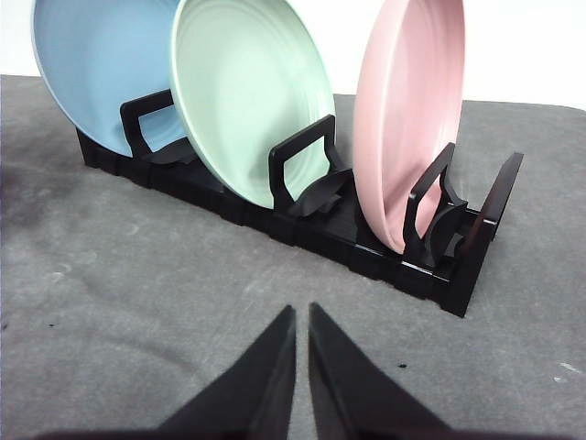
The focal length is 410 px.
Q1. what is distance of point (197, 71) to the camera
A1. ~31.4 centimeters

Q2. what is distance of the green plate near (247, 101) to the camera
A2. ~37.1 centimeters

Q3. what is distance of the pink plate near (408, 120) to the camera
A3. ~34.9 centimeters

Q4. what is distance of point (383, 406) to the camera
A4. ~7.3 centimeters

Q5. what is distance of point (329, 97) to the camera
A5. ~41.7 centimeters

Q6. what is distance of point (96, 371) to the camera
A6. ~23.5 centimeters

